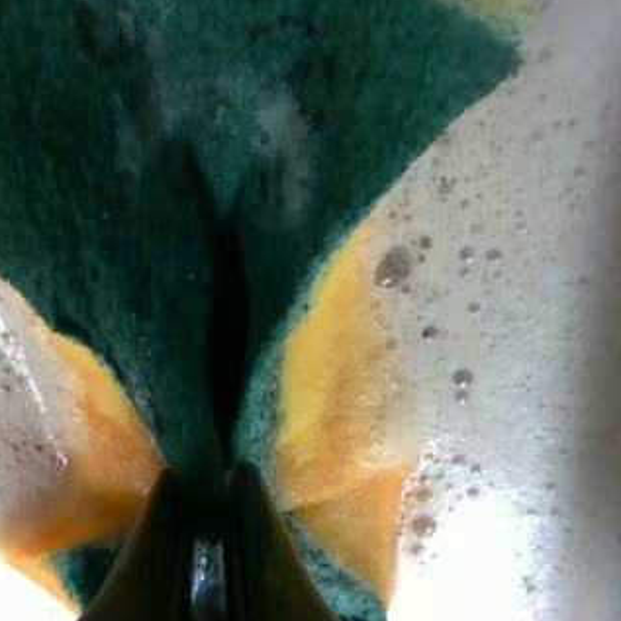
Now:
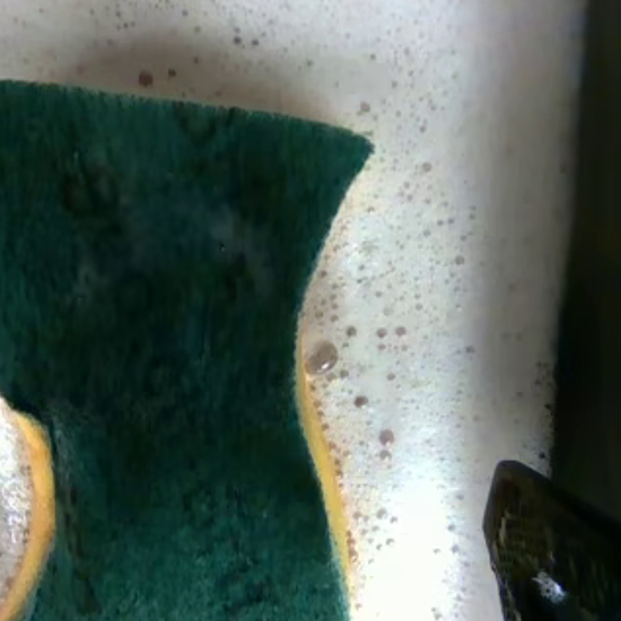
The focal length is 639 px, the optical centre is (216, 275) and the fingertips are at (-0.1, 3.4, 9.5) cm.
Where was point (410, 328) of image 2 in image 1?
[507, 250]
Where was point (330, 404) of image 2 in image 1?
[393, 326]
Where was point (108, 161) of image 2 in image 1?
out of view
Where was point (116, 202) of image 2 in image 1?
[142, 50]
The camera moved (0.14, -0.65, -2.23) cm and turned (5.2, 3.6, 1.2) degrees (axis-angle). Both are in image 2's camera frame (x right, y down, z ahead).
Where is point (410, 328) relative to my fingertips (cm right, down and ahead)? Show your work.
Match in image 1: (507, 250)
Lens distortion: small
Corrected for the turn = (507, 250) rotated by (-5.2, -3.6, -1.2) degrees = (460, 302)
Shift in x = 460 - 410 = 50 px
Pixels from centre = 460 - 216 = 244 px
Depth = (focal length × move right - pixels from centre × move ahead) / shift = (639 × 0.14 - 244 × (-2.23)) / 50 = (89.46 - (-544.12)) / 50 = 633.58 / 50 = 12.7 cm
Right of the camera = (x - centre x) × depth / focal length = (410 - 216) × 12.7 / 639 = 3.9 cm
Down from the camera = (y - centre y) × depth / focal length = (328 - 275) × 12.7 / 639 = 1.1 cm
Offset = (right, down, depth) - fingertips = (3.9, 1.1, 12.7) - (-0.1, 3.4, 9.5) = (4.0, -2.3, 3.2) cm
Between the fingers? no
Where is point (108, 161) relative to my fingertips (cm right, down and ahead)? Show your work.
Match in image 1: out of view, so can't triangulate
Depth ≈ 9.6 cm
Right of the camera = (x - centre x) × depth / focal length = (108 - 216) × 9.6 / 639 = -1.6 cm
Down from the camera = (y - centre y) × depth / focal length = (161 - 275) × 9.6 / 639 = -1.7 cm
Offset = (right, down, depth) - fingertips = (-1.6, -1.7, 9.6) - (-0.1, 3.4, 9.5) = (-1.5, -5.1, 0.1) cm
Between the fingers? no
